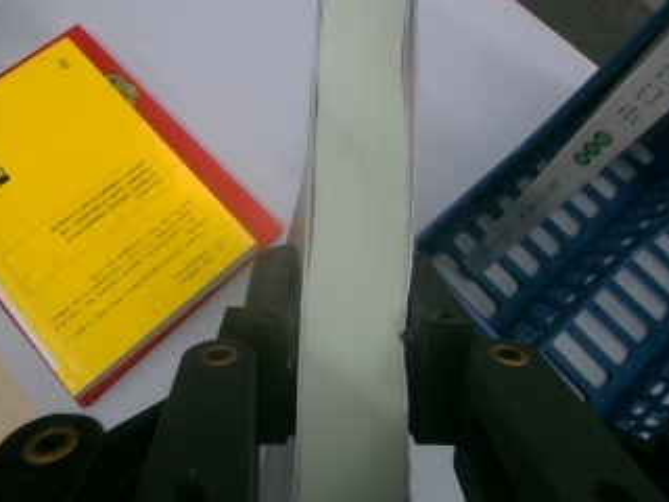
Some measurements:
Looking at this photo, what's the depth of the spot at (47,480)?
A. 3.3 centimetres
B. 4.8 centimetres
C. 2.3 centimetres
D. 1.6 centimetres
B
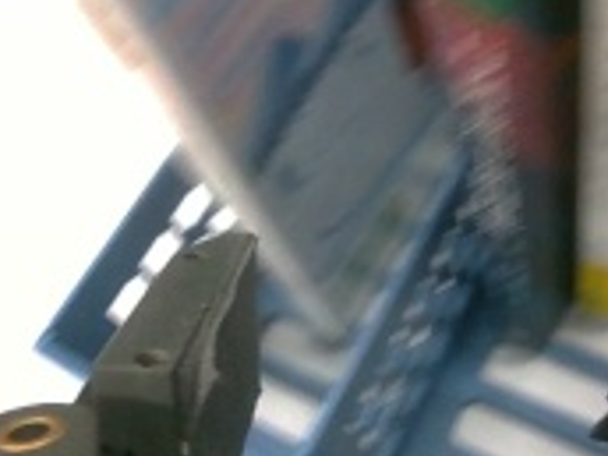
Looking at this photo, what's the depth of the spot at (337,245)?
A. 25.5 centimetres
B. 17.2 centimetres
A
